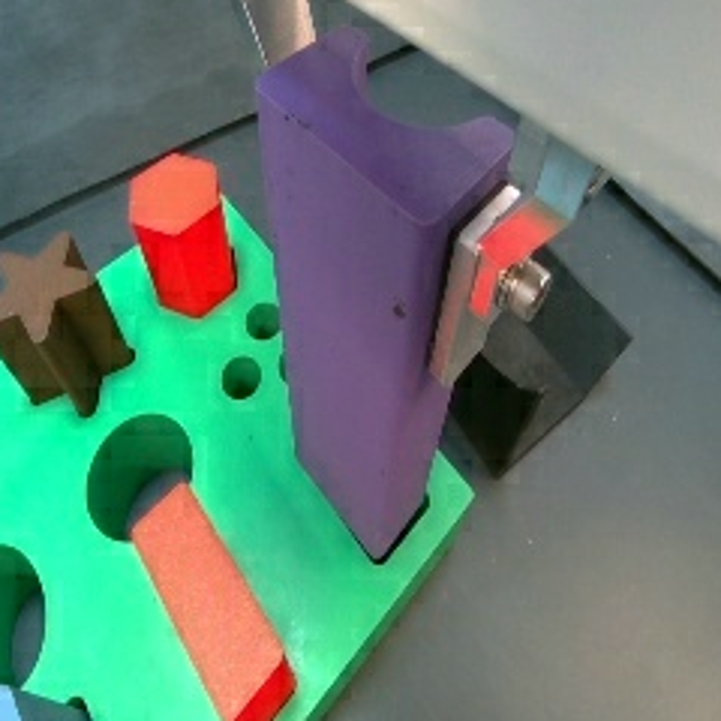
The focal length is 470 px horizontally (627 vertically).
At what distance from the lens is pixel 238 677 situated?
0.486 ft

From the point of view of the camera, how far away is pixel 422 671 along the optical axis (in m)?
0.242

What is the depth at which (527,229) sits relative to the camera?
0.102 metres

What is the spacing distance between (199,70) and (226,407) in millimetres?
275

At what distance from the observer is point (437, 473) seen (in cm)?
23.7

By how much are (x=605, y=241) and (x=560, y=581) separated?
8.75 inches

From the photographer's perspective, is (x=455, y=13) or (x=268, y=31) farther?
(x=268, y=31)

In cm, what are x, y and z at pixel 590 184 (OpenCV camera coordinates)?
(4.4, -2.5, 9.2)

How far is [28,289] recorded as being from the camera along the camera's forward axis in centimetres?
21.5

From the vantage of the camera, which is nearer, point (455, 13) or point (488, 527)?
point (455, 13)

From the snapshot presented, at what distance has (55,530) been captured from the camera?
216 millimetres

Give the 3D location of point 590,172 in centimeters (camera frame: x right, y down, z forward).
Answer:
(4.3, -2.7, 9.0)

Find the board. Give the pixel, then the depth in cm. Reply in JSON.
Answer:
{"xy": [358, 626], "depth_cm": 20.4}

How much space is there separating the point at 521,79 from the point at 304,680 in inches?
7.31

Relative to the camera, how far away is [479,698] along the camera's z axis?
0.780 feet

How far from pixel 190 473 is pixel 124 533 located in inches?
1.71

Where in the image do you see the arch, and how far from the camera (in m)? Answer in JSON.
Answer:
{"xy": [365, 313], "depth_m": 0.132}

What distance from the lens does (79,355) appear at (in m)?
0.232

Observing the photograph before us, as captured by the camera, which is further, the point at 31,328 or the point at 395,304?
the point at 31,328
